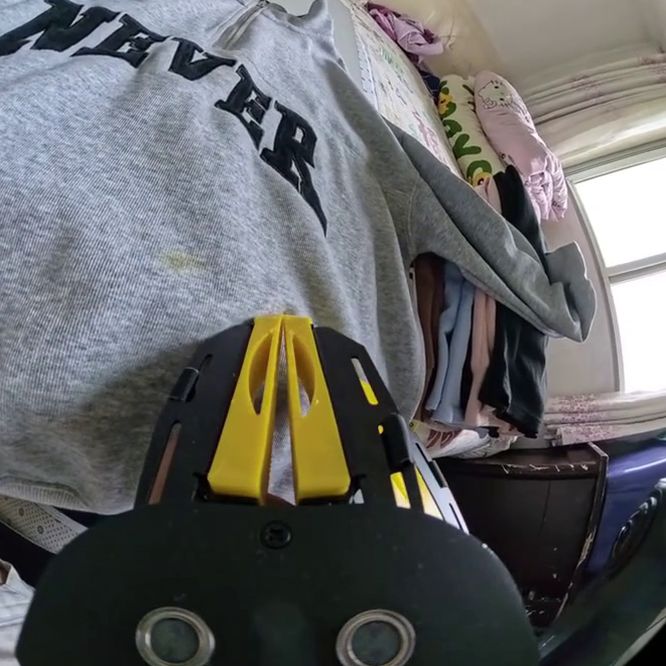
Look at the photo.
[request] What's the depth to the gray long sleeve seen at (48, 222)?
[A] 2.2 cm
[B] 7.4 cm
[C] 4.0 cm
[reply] B
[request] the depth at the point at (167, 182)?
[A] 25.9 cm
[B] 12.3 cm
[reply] B
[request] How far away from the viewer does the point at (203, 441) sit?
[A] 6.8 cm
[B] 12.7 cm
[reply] A
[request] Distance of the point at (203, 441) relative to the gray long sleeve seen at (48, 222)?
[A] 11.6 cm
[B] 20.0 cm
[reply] A
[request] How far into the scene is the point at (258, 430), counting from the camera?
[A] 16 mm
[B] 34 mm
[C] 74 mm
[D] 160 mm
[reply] C
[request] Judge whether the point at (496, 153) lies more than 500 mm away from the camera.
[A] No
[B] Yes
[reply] B
